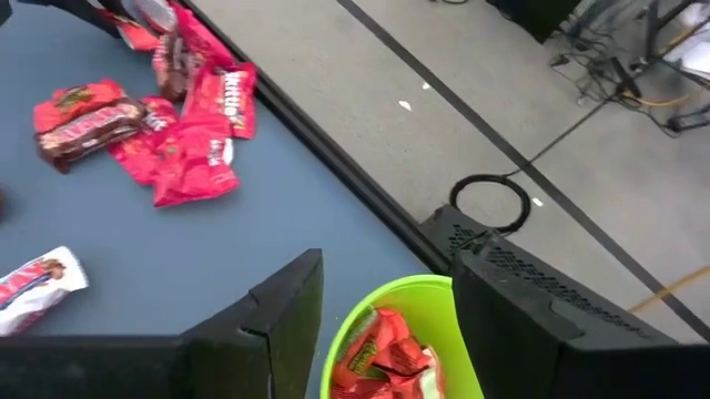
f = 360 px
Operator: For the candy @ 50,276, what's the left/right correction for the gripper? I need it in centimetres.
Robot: 23.3 centimeters to the left
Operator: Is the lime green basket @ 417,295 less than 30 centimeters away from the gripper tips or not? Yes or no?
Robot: Yes
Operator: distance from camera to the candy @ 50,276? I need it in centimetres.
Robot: 25.7 centimeters
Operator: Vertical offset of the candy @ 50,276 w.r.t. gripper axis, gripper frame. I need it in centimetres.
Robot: 8.5 centimeters down
